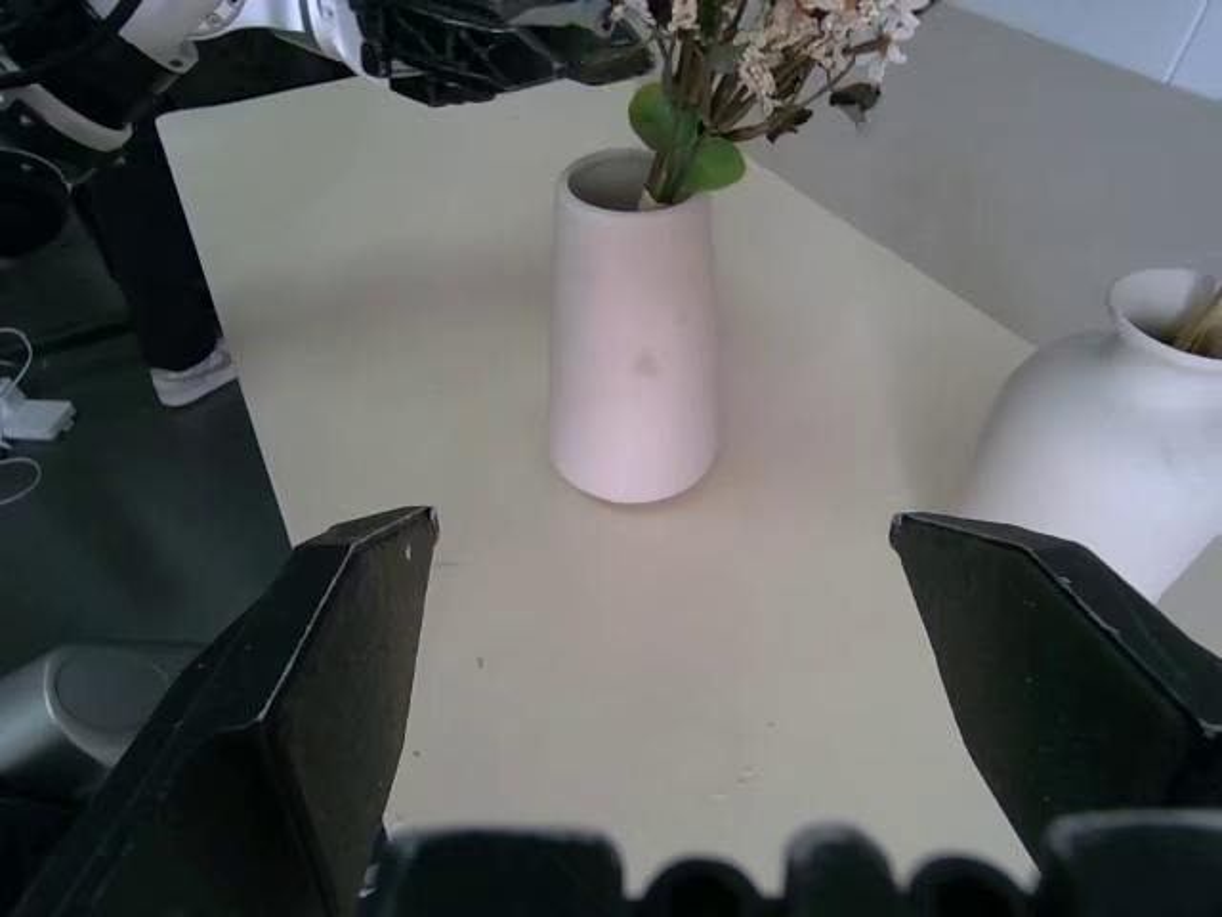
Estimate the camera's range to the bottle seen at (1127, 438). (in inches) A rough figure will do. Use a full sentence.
The camera sees the bottle seen at (1127, 438) at a depth of 9 inches.
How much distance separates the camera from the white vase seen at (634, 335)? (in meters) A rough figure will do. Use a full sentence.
From where the picture was taken, the white vase seen at (634, 335) is about 0.29 meters away.
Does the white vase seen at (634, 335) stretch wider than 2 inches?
yep
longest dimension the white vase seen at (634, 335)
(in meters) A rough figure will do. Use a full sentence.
Measured along its longest side, the white vase seen at (634, 335) is about 0.15 meters.
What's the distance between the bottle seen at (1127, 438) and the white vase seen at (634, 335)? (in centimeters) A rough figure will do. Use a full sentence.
From the bottle seen at (1127, 438) to the white vase seen at (634, 335) it is 16 centimeters.
